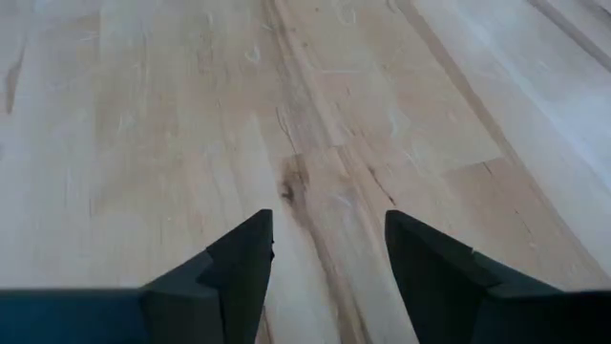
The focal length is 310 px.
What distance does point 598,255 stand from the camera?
14.7 cm

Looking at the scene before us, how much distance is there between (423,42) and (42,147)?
0.24m

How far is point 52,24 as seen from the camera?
207mm

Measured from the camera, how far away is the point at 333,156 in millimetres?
168

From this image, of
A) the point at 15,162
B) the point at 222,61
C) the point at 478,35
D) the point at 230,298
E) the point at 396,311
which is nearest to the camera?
the point at 230,298

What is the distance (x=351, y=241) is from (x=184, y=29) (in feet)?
0.59

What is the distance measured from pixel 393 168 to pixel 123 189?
5.42 inches

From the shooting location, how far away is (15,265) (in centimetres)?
13.0

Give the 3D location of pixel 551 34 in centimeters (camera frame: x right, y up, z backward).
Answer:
(18.9, 10.4, -23.4)

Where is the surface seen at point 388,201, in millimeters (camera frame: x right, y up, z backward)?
(43, -15, -156)

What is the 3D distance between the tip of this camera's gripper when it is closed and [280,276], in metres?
0.04

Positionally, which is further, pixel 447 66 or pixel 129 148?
pixel 447 66

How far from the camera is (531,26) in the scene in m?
0.24

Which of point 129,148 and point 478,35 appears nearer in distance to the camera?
point 129,148

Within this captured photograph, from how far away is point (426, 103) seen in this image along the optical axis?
191 millimetres

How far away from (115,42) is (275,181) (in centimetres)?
14.8

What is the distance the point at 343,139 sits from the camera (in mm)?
174

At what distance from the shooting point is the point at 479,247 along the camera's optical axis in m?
0.15

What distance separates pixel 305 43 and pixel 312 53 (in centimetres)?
1.1

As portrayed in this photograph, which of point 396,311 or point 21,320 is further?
point 396,311

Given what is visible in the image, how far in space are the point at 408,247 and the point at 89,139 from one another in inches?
6.58

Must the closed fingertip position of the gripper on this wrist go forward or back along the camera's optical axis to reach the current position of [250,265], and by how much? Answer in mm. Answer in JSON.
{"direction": "back", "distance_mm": 36}

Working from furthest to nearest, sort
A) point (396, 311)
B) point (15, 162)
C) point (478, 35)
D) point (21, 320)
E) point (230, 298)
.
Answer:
point (478, 35)
point (15, 162)
point (396, 311)
point (230, 298)
point (21, 320)

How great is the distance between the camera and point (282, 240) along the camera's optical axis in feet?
0.47

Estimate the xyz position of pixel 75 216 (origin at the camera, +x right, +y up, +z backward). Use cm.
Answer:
(-10.6, -2.1, -14.3)

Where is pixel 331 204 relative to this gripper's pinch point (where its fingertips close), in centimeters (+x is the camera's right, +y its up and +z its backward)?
(0.4, 0.2, -4.5)

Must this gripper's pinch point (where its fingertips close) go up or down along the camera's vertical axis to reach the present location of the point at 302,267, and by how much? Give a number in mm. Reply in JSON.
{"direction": "down", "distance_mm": 24}
